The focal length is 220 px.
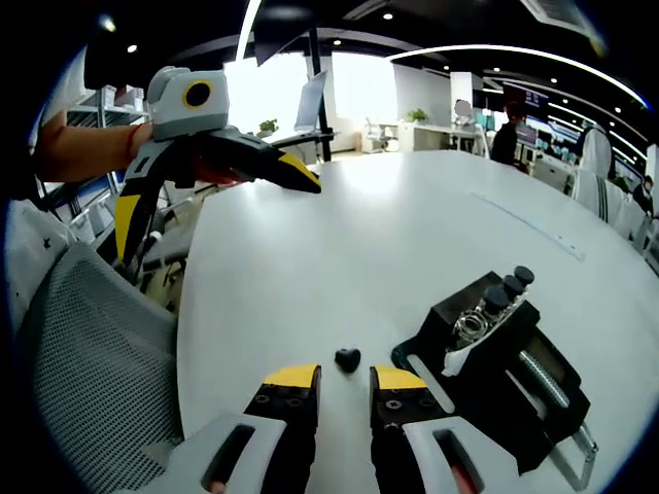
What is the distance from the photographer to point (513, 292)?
11.4 centimetres

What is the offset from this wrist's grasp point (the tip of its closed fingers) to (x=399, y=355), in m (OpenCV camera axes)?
(0.040, 0.007, 0.025)

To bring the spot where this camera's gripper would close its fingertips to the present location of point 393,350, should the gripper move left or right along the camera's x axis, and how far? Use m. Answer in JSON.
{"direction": "right", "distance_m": 0.037}

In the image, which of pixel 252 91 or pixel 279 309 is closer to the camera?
pixel 279 309

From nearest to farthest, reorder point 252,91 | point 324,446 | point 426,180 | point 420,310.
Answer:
point 324,446, point 420,310, point 426,180, point 252,91

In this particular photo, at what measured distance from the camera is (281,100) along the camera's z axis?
122.69 inches

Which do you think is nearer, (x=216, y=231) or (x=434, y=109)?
(x=216, y=231)

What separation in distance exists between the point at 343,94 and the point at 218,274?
16.244 feet

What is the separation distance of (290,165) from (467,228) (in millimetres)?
273

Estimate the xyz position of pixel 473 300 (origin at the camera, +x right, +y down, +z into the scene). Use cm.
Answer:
(9.6, 2.6, 13.6)

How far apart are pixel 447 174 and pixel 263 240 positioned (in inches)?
20.61

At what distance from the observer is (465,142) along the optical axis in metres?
3.114

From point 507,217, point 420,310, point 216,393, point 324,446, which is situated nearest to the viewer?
point 324,446

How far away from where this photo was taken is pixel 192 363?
0.501 feet

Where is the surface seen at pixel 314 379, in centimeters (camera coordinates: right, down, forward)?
(-1.2, 5.4, 9.2)

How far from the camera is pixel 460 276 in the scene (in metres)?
0.219

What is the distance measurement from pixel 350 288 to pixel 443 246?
0.462 ft

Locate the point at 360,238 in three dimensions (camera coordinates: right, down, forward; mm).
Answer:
(27, -35, 291)

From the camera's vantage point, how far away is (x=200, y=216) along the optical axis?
43.3cm

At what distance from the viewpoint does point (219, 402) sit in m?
0.127

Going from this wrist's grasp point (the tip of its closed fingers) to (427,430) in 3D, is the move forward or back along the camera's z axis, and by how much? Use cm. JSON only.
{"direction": "back", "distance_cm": 7.7}

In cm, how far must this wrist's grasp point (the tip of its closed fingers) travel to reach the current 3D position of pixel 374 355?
4.1

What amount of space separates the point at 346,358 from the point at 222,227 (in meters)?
0.338

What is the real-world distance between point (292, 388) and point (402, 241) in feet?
0.779

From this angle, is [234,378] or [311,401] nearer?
[311,401]

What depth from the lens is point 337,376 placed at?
0.484 ft

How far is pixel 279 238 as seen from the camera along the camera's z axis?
12.16 inches
